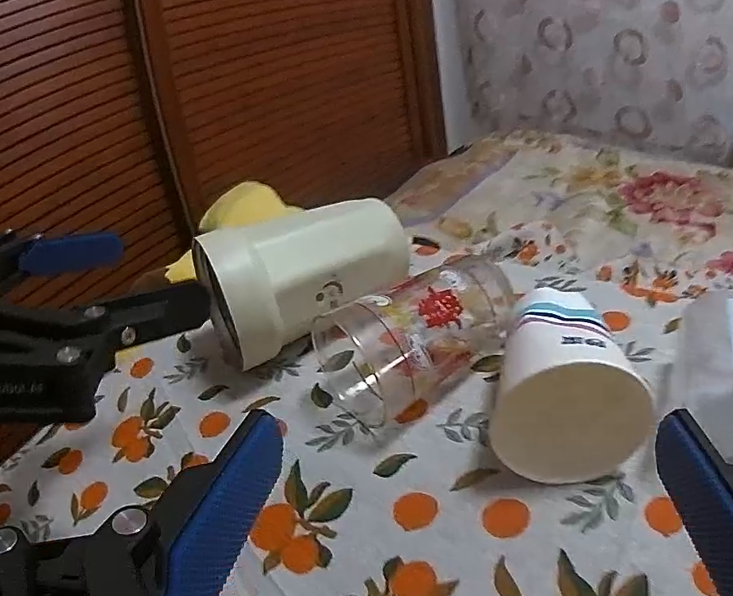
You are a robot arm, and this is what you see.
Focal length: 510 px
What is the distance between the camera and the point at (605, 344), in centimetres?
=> That's 19.6 centimetres.
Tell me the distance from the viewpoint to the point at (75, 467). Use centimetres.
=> Roughly 28.1 centimetres.
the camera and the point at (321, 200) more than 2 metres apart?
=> no
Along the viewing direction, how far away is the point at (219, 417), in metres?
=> I'd say 0.300 metres.
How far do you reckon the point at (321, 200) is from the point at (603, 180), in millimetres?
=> 682 millimetres or so.
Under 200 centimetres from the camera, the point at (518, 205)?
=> yes
